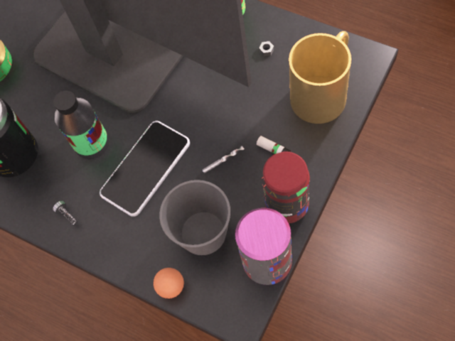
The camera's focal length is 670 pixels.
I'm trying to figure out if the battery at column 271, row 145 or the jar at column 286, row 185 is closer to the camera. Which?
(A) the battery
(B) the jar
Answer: B
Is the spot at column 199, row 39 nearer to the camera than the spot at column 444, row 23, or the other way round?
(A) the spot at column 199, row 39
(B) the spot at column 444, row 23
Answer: A
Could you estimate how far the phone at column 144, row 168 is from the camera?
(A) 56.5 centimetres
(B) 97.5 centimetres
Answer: B
